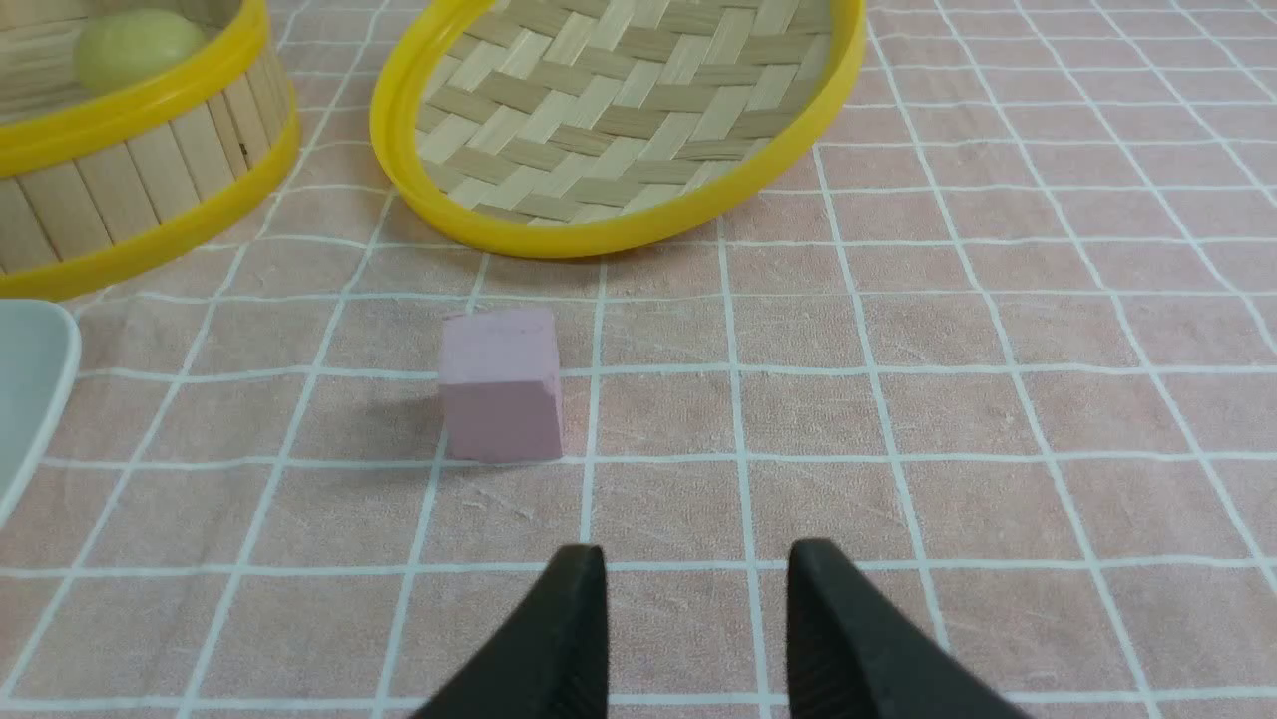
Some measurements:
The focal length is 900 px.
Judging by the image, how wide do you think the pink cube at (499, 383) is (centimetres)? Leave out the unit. 3.5
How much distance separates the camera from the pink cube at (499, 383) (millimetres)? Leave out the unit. 263
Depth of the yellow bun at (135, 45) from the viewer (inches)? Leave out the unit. 15.2
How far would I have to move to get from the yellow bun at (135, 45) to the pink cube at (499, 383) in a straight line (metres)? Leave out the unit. 0.258
